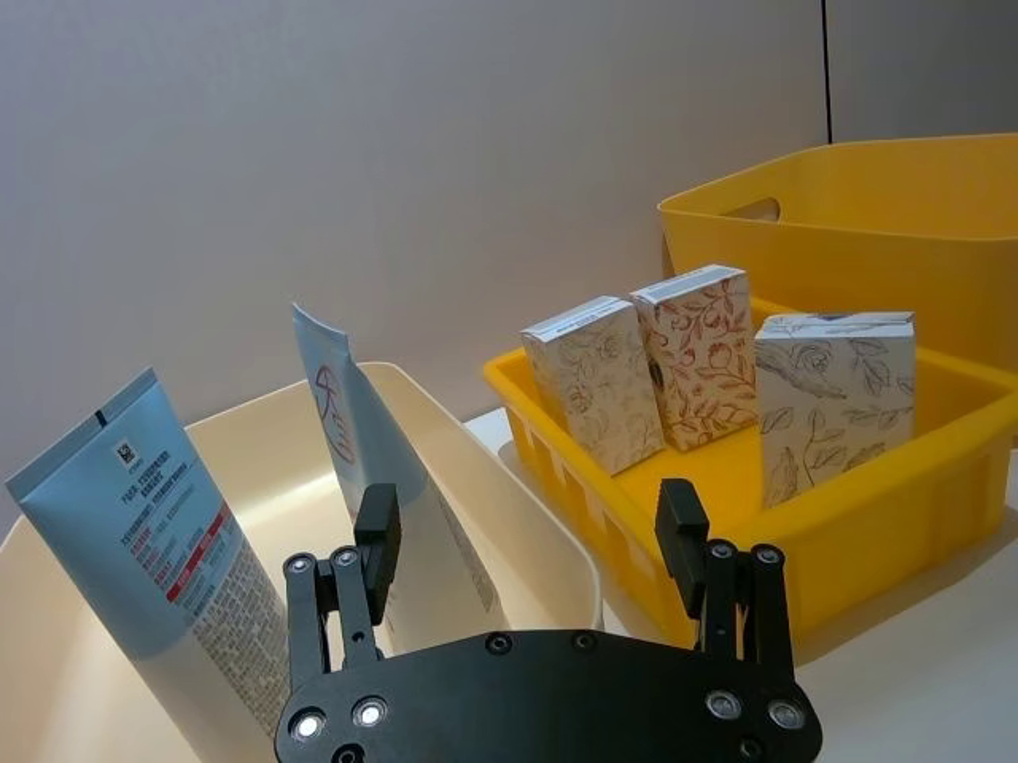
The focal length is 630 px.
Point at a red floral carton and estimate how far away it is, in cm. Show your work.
Location: (699, 358)
Edge pixels: (686, 274), (724, 435)
Size in the image = sqrt((724 - 686)**2 + (435 - 274)**2) = 165 px
Real size ~ 10.3 cm
Distance from the camera = focal length * real size / size in the image = 630 * 10.3 / 165 = 39.3 cm
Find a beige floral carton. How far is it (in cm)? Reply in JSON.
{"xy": [594, 383], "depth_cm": 36.3}
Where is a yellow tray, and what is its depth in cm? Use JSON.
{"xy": [894, 506], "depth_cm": 23.6}
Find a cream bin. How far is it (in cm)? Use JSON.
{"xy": [535, 523], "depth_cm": 26.2}
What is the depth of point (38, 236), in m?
0.38
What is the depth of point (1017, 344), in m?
0.29
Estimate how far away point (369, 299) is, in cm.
46.2
